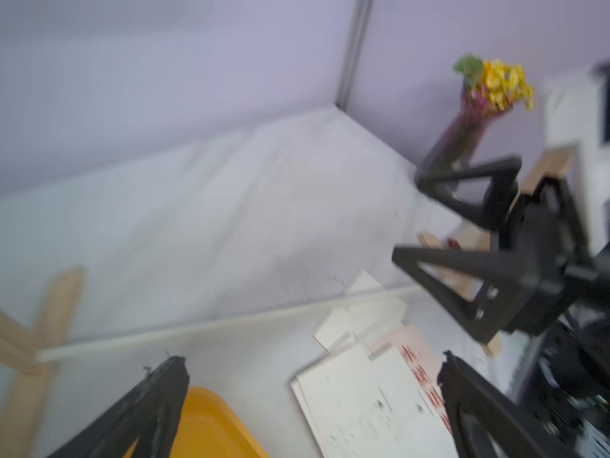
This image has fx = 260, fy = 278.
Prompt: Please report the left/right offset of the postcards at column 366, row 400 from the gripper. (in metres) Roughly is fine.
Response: Right by 0.06 m.

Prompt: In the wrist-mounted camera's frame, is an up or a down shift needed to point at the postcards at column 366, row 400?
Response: Down.

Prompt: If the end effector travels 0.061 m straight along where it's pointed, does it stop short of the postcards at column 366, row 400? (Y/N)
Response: Y.

